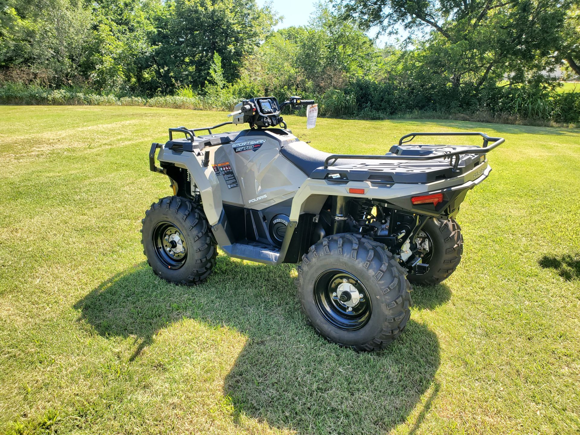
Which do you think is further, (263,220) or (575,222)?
(575,222)

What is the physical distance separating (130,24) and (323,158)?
3766 cm

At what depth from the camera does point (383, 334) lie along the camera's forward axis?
263 centimetres

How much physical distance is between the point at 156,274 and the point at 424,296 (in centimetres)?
278

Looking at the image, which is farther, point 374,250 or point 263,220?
point 263,220

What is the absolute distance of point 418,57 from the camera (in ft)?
71.7

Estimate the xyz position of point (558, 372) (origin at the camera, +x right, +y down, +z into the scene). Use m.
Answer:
(1.97, 1.14, 2.70)

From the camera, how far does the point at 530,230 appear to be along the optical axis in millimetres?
5293

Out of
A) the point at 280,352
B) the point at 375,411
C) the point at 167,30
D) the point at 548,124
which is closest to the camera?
the point at 375,411

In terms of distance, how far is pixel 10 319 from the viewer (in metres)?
3.34

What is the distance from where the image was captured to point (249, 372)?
269 cm

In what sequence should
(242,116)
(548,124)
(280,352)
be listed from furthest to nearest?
(548,124), (242,116), (280,352)

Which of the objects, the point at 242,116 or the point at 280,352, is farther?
the point at 242,116

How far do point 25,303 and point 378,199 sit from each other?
11.4ft

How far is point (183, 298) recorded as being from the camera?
3.61 m

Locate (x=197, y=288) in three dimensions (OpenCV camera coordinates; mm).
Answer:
(-951, 727, 3783)

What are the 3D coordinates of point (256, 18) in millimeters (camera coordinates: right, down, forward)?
(-2694, -16173, 30000)

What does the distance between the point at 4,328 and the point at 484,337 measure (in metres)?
4.11

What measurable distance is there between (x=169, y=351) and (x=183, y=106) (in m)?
20.2

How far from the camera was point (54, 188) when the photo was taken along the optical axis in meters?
7.23

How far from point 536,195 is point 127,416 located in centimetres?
747

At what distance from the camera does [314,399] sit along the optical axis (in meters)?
2.46

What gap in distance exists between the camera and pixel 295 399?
2477mm
